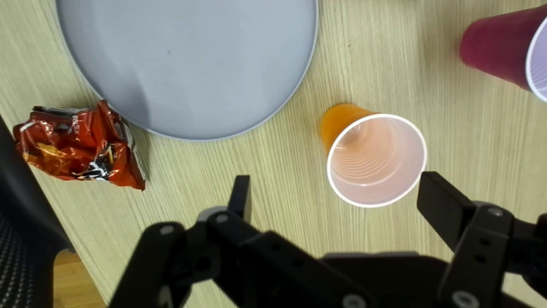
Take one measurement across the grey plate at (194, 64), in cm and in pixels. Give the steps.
True span ≈ 24.7 cm
Edges: (80, 70), (306, 70)
Span in pixels = 306 - 80 = 226 px
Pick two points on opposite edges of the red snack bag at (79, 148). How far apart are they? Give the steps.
True span ≈ 7.4 cm
Edges: (76, 179), (85, 109)
Span in pixels = √((85 - 76)² + (179 - 109)²) = 71 px
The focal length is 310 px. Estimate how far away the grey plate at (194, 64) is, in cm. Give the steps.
Distance = focal length · true span / span in pixels = 310 · 24.7 / 226 = 33.9 cm
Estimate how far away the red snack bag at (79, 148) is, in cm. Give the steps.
Distance = focal length · true span / span in pixels = 310 · 7.4 / 71 = 32.3 cm
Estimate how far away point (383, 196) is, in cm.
32.4
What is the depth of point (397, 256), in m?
0.10
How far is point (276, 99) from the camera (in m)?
0.37
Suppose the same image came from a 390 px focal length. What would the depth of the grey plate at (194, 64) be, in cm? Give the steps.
Distance = focal length · true span / span in pixels = 390 · 24.7 / 226 = 42.6 cm
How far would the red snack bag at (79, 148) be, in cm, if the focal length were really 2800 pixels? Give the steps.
Distance = focal length · true span / span in pixels = 2800 · 7.4 / 71 = 291.8 cm
